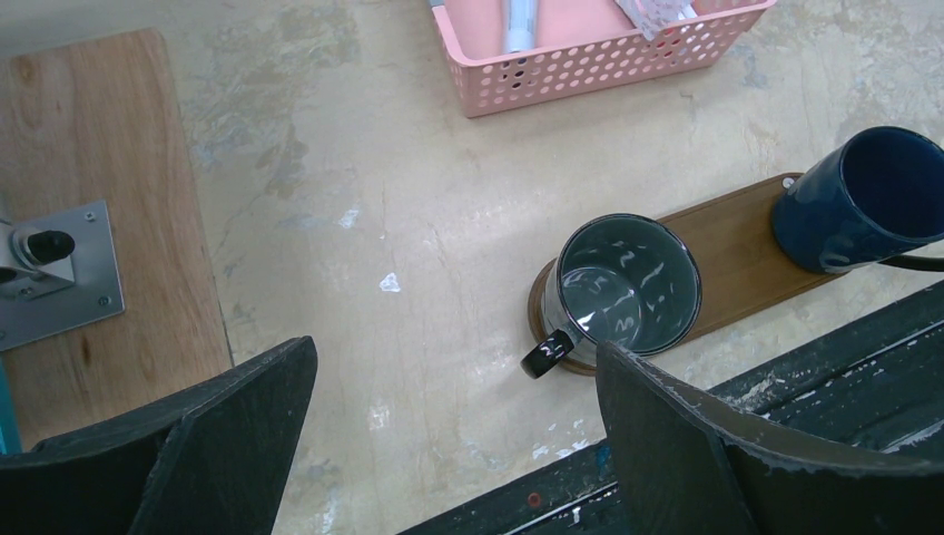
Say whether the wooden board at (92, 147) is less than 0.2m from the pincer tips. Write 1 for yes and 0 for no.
0

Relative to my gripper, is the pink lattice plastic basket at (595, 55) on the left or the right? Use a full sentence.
In this image, the pink lattice plastic basket at (595, 55) sits on the gripper's right.

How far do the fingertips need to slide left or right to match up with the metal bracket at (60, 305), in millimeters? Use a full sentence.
The lateral shift required before the jaws line up with the metal bracket at (60, 305) is 313mm left.

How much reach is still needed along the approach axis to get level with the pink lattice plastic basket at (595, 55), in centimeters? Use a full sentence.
Looking down the gripper's axis, the fingertips are behind the pink lattice plastic basket at (595, 55) by 32.5cm.

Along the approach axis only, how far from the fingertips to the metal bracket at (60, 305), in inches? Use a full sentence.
The forward distance from the fingertips along the approach axis to the metal bracket at (60, 305) is 5.6in.

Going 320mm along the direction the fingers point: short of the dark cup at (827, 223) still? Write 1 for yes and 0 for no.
0

